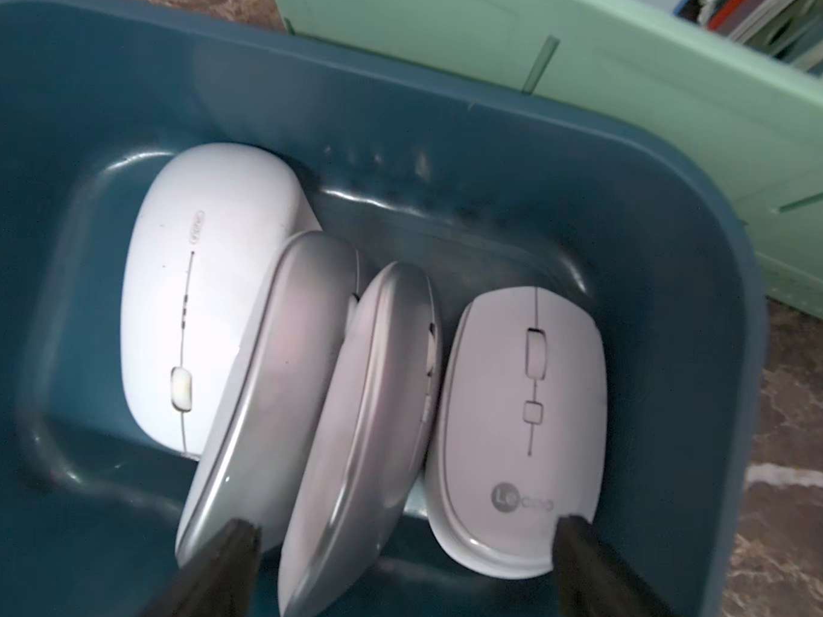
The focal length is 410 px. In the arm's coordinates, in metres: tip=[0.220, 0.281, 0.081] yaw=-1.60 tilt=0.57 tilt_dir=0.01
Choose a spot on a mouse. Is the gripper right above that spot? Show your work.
Mouse: at (514, 467)
Spot straight below the gripper: (404, 497)
Gap right in the image ≈ 0.037 m
Gap up in the image ≈ 0.007 m
Image right, in the arm's axes = (cos(yaw), sin(yaw)) = (cos(-1.60), sin(-1.60)) = (-0.029, -1.000)
Image up, in the arm's axes = (-sin(yaw), cos(yaw)) = (1.000, -0.029)
Move = gap right × image right + gap up × image up = 0.037 × (-0.029, -1.000) + 0.007 × (1.000, -0.029) = (0.006, -0.037) m
New position = tip + move = (0.220, 0.281) + (0.006, -0.037) = (0.226, 0.244) m
Distance to move = √(0.006² + (-0.037)²) = 0.037 m
Lined up (within 0.02 m)? 0.037 ≥ 0.02, so no
